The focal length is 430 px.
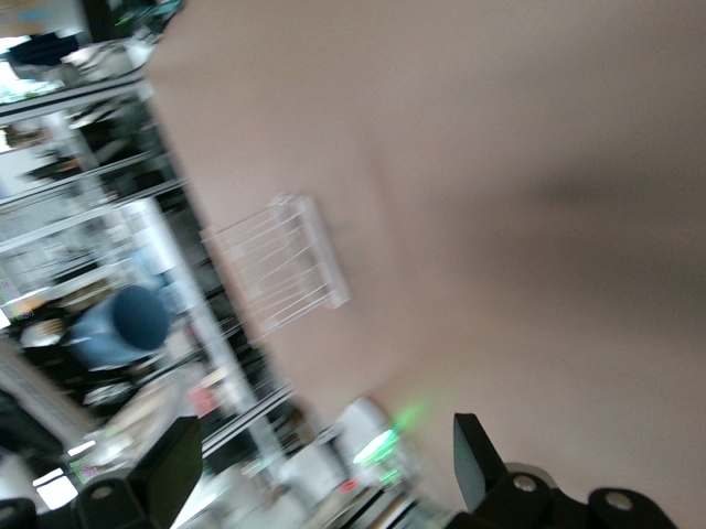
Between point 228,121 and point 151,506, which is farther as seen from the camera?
point 228,121

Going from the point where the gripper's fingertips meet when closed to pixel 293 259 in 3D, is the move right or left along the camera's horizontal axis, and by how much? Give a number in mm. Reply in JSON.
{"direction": "left", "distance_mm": 120}

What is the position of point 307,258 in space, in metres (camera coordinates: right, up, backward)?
(-0.101, 0.016, -0.886)

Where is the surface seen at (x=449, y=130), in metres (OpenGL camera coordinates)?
(0.103, 0.150, -0.470)

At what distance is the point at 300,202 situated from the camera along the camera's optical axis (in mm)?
817

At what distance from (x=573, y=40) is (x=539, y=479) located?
0.35 metres

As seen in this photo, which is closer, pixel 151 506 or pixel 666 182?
pixel 151 506

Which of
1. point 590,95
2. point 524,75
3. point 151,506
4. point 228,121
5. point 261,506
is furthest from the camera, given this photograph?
point 228,121

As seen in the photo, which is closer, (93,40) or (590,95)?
(590,95)

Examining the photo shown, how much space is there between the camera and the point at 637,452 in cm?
46.0

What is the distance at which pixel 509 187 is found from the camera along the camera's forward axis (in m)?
0.44

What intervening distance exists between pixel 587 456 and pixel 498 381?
0.14m

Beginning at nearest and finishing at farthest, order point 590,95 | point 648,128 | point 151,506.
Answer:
point 151,506 < point 648,128 < point 590,95

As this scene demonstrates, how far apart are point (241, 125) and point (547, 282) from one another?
0.69 meters

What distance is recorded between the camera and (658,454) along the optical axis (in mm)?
439

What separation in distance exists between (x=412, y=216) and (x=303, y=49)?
0.29m

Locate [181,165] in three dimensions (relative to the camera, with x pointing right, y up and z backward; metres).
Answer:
(-0.558, 0.322, -1.361)

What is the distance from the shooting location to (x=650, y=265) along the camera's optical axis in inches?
14.31

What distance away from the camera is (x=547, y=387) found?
52.2 centimetres

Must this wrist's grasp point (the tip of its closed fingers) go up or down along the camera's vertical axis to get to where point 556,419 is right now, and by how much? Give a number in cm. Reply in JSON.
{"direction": "down", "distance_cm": 13.4}

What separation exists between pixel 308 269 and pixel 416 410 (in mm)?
355

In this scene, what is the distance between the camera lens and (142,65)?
1228mm

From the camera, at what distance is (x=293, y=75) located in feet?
2.15

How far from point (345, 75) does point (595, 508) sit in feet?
1.86

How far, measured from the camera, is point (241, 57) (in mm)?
760

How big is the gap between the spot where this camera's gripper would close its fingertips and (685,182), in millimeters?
325

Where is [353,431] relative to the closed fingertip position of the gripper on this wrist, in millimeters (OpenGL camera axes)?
(5, -328, -834)
